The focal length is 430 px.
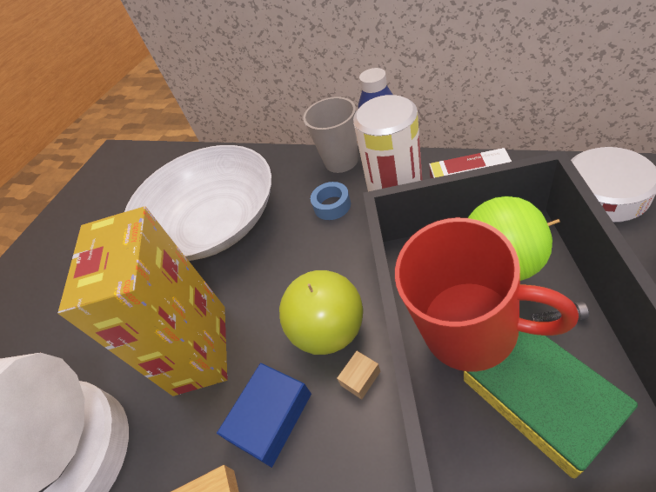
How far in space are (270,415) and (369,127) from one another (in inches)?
11.19

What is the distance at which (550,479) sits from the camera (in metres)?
0.32

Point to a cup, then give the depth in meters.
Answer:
(334, 138), 0.529 meters

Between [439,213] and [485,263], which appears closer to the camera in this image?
[485,263]

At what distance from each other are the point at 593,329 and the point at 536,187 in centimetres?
14.9

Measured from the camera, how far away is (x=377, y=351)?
41.1cm

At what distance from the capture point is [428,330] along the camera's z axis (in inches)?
11.47

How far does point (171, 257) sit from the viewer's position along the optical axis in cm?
38.1

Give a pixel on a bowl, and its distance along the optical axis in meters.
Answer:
(207, 197), 0.603 meters

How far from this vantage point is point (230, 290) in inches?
19.58

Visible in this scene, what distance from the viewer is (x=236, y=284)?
1.643ft

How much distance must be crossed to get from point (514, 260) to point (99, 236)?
1.012ft

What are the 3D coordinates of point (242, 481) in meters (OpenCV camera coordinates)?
(-0.072, 0.198, 0.366)

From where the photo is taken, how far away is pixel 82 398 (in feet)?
1.23

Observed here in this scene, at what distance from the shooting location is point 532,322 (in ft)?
1.05

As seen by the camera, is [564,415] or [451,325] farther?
[564,415]

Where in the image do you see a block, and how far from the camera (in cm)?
(358,375), 38.3 cm

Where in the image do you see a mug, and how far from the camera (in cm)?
[470, 288], 37.7 cm

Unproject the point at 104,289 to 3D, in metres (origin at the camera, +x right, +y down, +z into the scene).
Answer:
(-0.158, 0.030, 0.309)

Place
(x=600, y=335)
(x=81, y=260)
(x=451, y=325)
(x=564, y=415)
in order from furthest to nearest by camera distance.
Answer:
(x=600, y=335) → (x=81, y=260) → (x=564, y=415) → (x=451, y=325)

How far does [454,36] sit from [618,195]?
37.2cm
